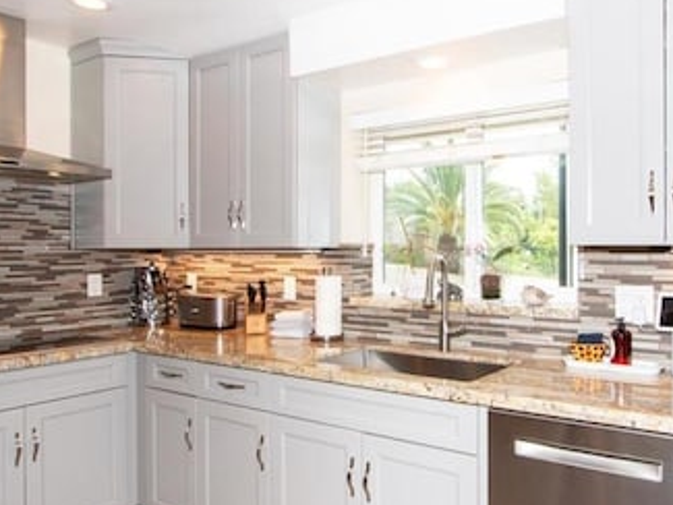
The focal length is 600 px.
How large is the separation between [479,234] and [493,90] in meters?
0.66

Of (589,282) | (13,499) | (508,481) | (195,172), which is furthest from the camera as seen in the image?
(195,172)

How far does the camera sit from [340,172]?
307 centimetres

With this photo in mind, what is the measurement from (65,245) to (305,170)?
1491mm

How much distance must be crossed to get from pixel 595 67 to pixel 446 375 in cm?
134

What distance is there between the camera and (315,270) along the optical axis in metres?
3.24

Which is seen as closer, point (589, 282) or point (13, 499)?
point (589, 282)

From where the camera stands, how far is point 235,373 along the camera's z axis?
261 centimetres

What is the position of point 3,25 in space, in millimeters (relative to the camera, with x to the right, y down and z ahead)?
(-1500, -1040, 2954)

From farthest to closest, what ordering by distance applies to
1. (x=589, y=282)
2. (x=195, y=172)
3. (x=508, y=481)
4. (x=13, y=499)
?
(x=195, y=172) > (x=13, y=499) > (x=589, y=282) > (x=508, y=481)

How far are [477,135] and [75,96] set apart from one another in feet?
7.25

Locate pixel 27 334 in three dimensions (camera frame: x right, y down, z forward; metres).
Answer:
(-1.57, 0.42, 3.35)

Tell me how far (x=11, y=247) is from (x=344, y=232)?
5.57 ft

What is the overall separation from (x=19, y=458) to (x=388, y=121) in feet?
7.24

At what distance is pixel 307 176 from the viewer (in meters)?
2.91

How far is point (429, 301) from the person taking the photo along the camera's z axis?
267cm

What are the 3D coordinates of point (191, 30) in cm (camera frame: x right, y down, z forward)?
(-68, -107, 299)

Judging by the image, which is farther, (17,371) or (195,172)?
(195,172)

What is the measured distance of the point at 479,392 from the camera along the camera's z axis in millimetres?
1868

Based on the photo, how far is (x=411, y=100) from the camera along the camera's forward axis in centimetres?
291

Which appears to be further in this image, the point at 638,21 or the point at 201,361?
the point at 201,361

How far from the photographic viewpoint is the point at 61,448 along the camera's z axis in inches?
112

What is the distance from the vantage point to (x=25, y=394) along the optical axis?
2742 millimetres
